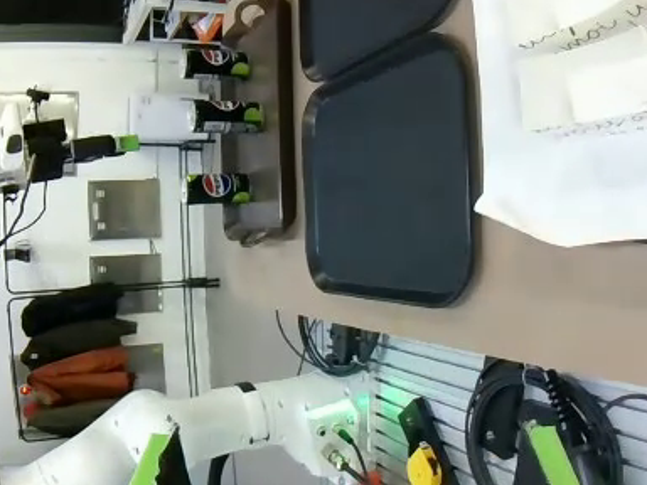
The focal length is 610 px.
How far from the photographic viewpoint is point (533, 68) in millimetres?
401

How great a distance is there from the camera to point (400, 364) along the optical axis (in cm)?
91.9

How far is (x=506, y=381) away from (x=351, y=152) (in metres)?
0.331

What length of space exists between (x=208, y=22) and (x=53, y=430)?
333.7 cm

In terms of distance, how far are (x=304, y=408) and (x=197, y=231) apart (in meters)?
4.155

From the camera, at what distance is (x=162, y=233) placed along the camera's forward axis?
4.862 meters

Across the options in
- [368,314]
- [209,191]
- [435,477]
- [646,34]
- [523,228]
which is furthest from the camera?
[209,191]

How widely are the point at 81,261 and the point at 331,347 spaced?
3.951 metres

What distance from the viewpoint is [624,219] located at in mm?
368

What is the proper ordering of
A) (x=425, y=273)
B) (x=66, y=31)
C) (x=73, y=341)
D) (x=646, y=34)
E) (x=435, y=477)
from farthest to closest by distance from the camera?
(x=73, y=341) → (x=66, y=31) → (x=435, y=477) → (x=425, y=273) → (x=646, y=34)

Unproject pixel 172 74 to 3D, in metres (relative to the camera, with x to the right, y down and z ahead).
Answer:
(-1.161, -1.296, 4.490)

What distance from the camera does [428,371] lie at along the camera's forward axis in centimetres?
85.6

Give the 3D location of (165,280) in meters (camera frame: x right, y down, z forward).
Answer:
(-1.302, 0.306, 4.916)

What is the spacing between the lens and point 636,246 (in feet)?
1.265

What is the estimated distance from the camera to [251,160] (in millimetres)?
1030

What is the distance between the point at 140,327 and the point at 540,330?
15.561ft

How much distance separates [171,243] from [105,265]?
0.576 meters

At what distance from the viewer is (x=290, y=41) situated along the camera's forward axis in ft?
2.890

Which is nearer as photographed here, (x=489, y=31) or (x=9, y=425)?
(x=489, y=31)

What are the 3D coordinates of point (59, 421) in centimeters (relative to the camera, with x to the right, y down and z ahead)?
(-213.6, 142.4, 445.7)

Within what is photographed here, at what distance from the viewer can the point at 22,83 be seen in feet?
12.848

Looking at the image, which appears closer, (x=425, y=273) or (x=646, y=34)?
(x=646, y=34)

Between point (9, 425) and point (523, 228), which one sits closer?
point (523, 228)
